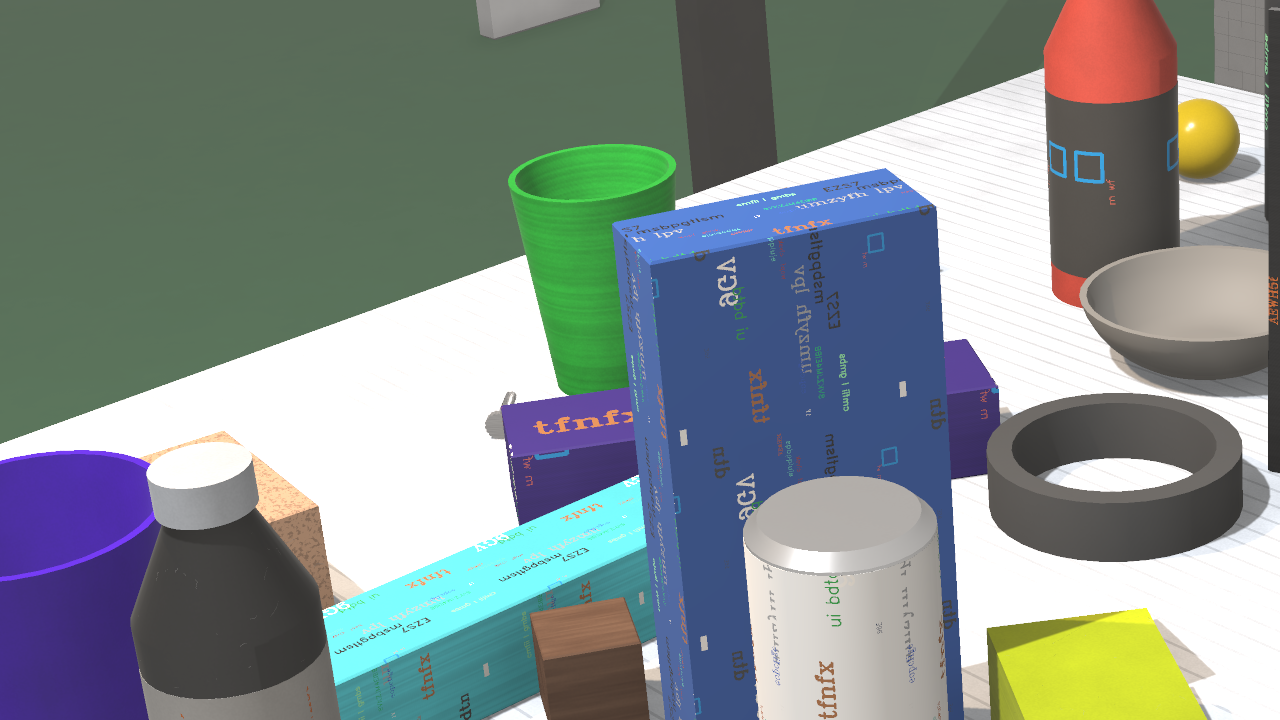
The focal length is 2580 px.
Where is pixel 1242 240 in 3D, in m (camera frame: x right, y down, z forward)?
(0.282, -0.056, 1.208)

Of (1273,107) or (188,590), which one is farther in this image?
(1273,107)

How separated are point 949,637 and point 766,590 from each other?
13.3cm

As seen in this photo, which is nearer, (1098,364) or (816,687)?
(816,687)

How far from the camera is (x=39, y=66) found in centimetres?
396.4

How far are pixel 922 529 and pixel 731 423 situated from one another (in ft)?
0.282

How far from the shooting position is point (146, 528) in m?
0.792

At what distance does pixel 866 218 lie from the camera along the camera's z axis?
0.747 m

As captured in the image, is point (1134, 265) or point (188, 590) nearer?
point (188, 590)

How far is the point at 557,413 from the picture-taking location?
1.012 metres

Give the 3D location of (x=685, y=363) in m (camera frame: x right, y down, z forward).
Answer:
(0.013, 0.001, 0.746)

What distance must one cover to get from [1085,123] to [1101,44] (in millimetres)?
35

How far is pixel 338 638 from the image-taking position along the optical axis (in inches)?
33.98

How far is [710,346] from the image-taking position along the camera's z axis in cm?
74.6

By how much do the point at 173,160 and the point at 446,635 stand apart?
8.854 ft

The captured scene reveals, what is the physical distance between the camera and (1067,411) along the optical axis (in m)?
1.004

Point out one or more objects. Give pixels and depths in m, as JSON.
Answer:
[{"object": "cube", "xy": [590, 662], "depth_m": 0.851}, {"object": "bolt", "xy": [495, 418], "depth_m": 1.082}]

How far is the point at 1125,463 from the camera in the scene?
1009 millimetres
